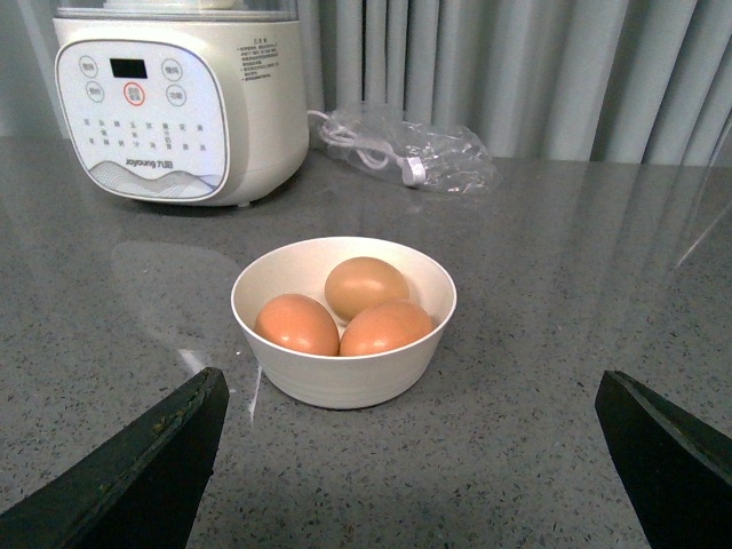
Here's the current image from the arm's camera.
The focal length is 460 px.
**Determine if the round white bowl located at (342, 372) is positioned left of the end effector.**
Yes

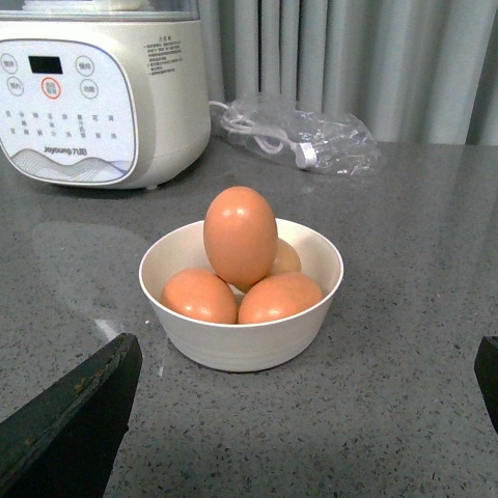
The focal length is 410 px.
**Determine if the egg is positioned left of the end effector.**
Yes

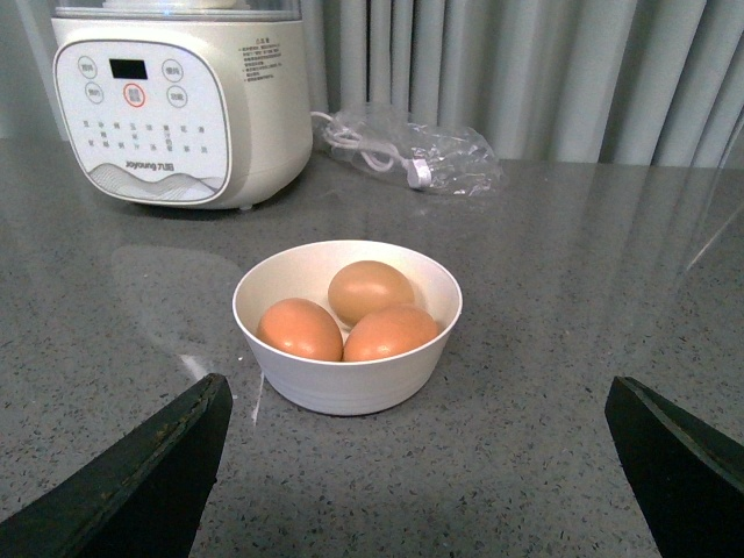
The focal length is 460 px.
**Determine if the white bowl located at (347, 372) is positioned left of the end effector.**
Yes

